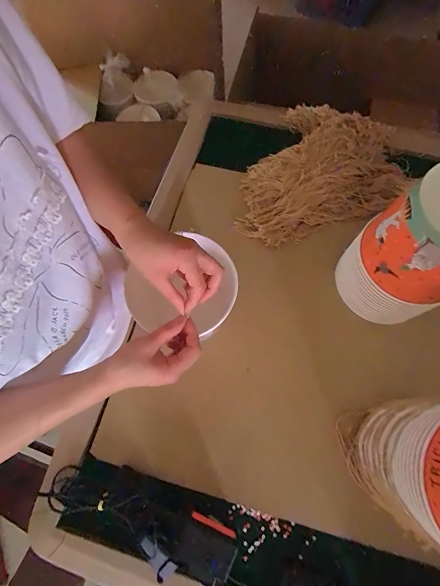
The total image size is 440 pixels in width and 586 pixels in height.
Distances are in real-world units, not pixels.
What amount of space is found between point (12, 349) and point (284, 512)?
17.49 inches

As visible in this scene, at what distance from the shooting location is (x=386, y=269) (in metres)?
0.44

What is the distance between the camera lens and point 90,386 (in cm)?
35.5

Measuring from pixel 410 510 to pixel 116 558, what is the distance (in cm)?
40.6

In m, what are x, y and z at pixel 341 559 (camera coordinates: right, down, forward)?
(0.174, 0.384, 0.456)

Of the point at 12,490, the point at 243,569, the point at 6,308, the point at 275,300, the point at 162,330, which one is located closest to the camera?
the point at 6,308

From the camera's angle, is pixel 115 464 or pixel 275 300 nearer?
pixel 115 464

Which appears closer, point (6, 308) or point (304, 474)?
point (6, 308)

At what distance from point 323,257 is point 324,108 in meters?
0.34

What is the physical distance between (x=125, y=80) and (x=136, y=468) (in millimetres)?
1213

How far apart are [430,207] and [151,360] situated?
14.46 inches

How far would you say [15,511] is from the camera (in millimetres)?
770

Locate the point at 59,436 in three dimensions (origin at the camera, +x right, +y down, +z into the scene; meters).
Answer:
(-0.260, 0.233, 0.514)

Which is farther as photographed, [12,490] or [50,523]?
[12,490]

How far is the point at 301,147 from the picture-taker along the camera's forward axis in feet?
2.04

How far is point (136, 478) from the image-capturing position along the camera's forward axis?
492mm

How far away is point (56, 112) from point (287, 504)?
609 mm

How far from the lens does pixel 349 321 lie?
0.58 metres

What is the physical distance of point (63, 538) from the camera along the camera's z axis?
0.47 meters

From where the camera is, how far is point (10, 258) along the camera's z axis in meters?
0.28

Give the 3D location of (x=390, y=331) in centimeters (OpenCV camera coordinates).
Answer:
(29.9, 6.7, 55.7)

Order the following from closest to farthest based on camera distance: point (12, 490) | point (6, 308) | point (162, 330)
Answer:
point (6, 308) → point (162, 330) → point (12, 490)

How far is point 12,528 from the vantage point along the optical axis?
76.0cm
